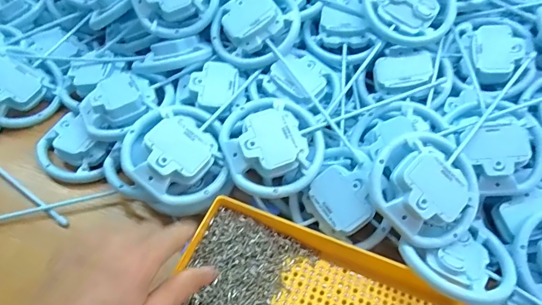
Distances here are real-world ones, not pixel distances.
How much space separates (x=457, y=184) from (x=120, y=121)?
337 millimetres

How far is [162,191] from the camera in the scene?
0.352 meters

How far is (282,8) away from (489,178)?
0.297 m

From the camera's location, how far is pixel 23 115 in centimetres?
46.6

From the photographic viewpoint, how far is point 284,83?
0.413m

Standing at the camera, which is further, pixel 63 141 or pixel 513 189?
pixel 63 141

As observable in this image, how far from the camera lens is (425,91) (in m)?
0.418

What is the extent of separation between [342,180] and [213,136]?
13.8cm

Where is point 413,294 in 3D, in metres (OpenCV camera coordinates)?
(0.132, 0.131, 0.347)

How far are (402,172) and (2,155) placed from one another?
452 millimetres

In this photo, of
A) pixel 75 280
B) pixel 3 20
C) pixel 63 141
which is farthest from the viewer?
pixel 3 20

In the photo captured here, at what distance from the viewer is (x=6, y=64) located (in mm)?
457

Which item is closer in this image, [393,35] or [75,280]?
[75,280]

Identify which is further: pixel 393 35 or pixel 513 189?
pixel 393 35

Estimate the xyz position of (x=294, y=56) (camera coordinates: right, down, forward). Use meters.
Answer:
(0.027, -0.109, 0.428)

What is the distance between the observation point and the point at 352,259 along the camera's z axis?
359 millimetres

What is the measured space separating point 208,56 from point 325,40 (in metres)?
0.144

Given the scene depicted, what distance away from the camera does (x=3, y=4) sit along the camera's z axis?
551 millimetres

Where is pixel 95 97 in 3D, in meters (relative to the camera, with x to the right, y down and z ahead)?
(-0.185, -0.058, 0.403)

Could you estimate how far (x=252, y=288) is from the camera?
1.099ft

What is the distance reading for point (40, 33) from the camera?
1.759ft

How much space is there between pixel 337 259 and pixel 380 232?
0.157 ft

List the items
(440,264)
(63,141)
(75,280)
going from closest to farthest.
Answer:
(75,280), (440,264), (63,141)
